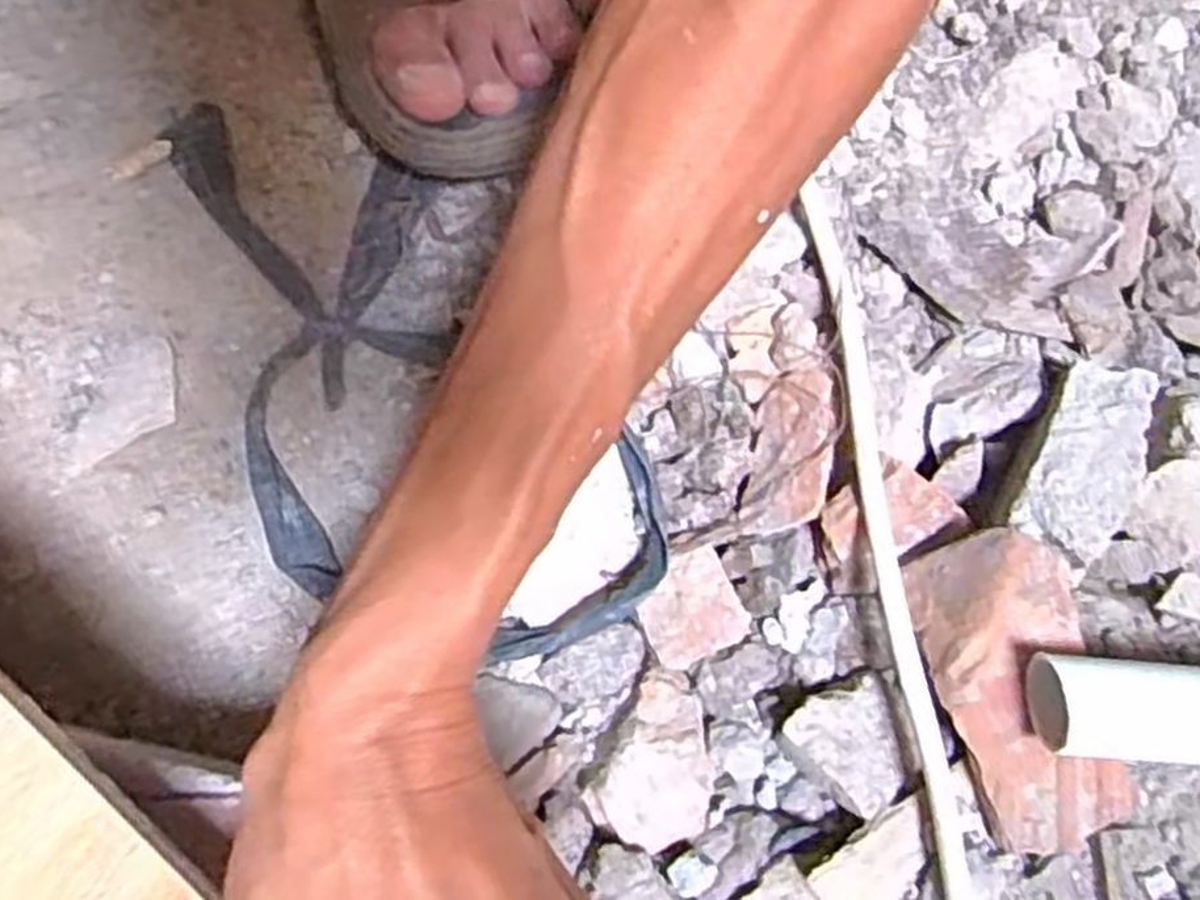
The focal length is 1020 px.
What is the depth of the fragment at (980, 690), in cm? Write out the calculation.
Opposite edges: (972, 534), (1068, 850)
True size ≈ 11.6 cm
Size in the image = √((1068 - 972)² + (850 - 534)²) = 330 px
Distance from the camera = focal length · true size / size in the image = 1020 · 11.6 / 330 = 35.9 cm
